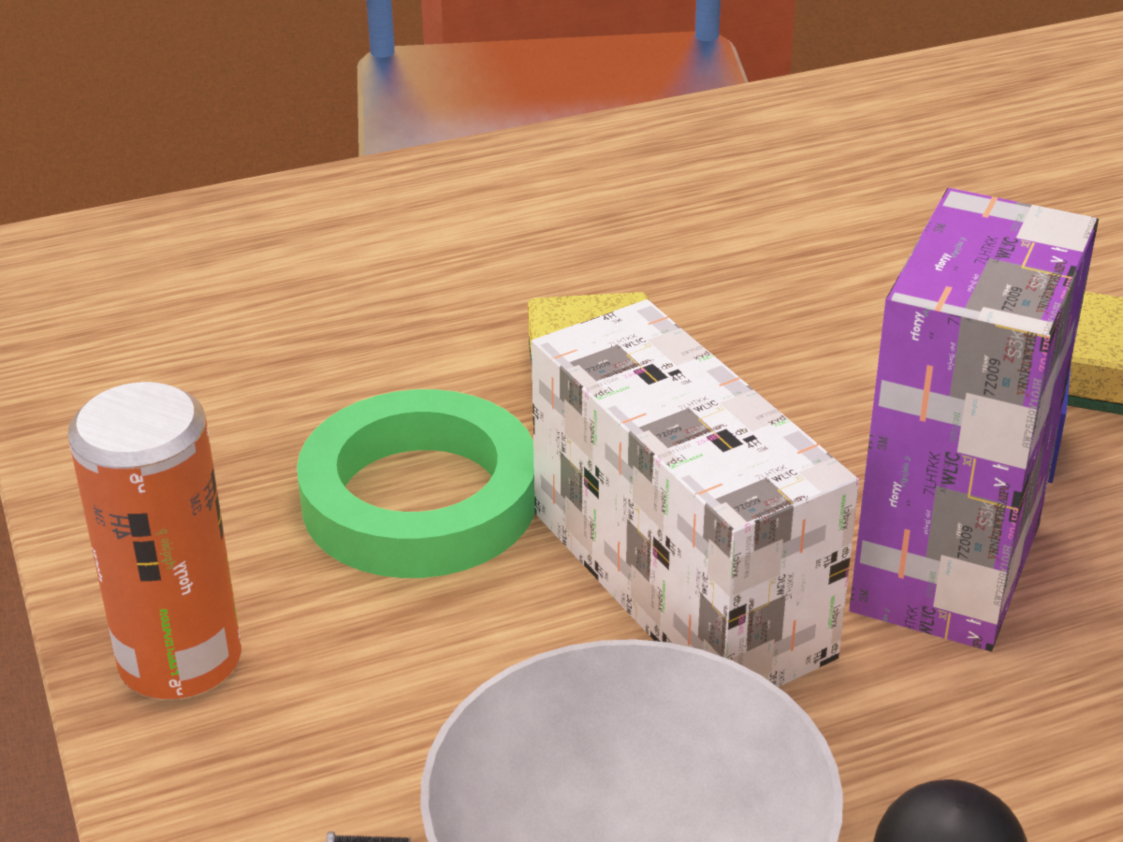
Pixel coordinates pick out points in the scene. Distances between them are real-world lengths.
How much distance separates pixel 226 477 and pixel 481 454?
0.410 feet

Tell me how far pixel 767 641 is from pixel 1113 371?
0.27 m

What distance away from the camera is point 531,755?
0.74 m

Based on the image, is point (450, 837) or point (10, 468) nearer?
point (450, 837)

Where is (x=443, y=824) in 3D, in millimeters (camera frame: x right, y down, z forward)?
(-44, 150, 689)

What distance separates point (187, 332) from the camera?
3.301 ft

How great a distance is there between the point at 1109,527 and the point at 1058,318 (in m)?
0.19

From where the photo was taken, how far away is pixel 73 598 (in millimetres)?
839

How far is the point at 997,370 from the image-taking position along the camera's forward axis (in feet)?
2.37

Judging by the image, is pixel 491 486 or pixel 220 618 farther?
pixel 491 486

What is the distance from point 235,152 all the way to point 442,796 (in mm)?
2327

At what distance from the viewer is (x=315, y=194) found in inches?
44.19

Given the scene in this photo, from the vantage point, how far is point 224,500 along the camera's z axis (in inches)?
35.16

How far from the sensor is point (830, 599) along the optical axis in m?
0.78

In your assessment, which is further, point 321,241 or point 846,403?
point 321,241

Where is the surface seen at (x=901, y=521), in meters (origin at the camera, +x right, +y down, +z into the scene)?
(0.144, 0.042, 0.786)

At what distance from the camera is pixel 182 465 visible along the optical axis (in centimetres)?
71.6
